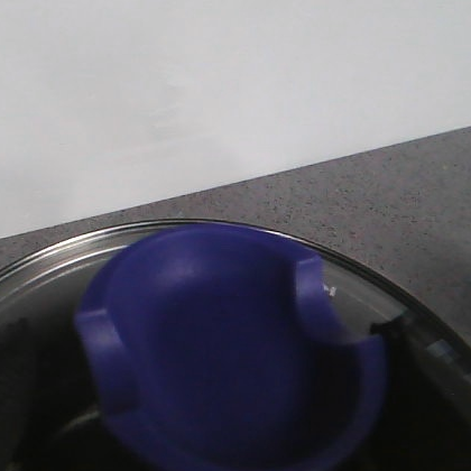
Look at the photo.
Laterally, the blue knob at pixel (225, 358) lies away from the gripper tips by 5 mm right.
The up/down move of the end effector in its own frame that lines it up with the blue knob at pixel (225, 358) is 3 mm up.
